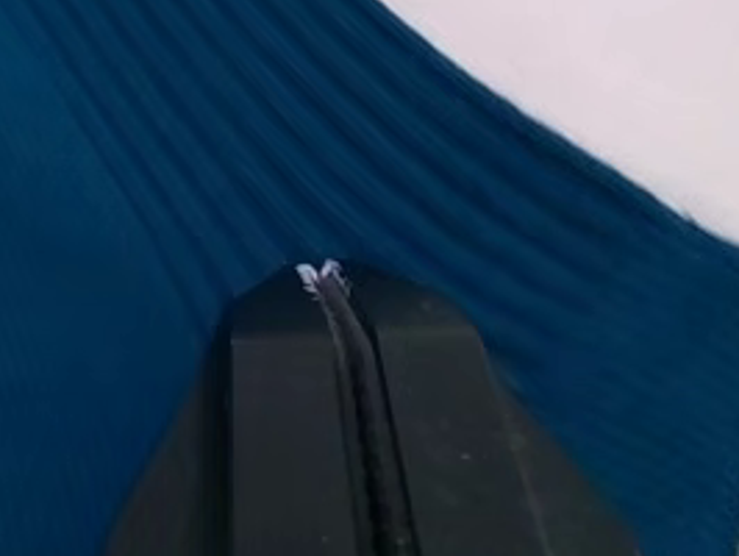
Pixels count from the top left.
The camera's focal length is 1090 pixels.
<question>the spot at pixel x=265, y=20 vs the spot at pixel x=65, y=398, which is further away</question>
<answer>The spot at pixel x=265, y=20, by depth.</answer>
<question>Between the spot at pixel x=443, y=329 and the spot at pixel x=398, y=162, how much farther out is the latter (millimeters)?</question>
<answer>Just about 28 millimetres.</answer>
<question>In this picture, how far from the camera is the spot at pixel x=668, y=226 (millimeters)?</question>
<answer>I'd say 107 millimetres.</answer>
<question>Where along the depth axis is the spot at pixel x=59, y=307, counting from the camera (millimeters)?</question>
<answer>Approximately 96 millimetres.</answer>
